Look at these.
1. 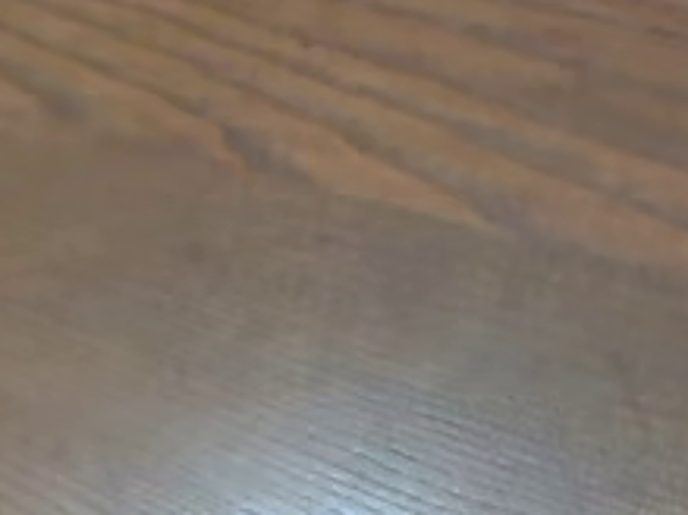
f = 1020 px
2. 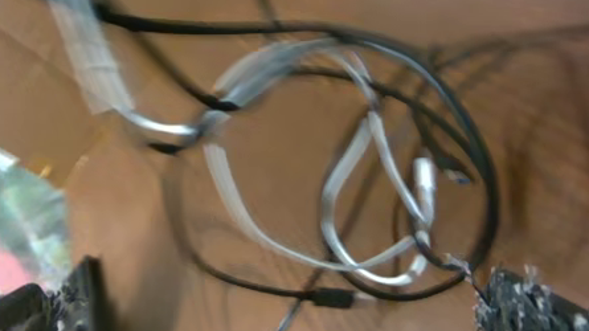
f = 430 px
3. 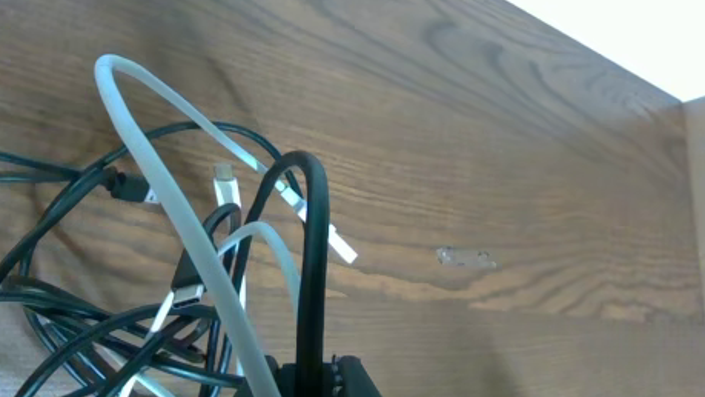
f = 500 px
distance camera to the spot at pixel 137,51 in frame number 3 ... 12.7in.
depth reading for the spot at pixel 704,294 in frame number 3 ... 30.2in.
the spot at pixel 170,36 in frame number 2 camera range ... 34.4in.
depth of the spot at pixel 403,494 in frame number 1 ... 13.4in.
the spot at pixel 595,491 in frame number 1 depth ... 12.7in.
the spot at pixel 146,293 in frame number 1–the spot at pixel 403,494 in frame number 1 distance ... 4.7in.
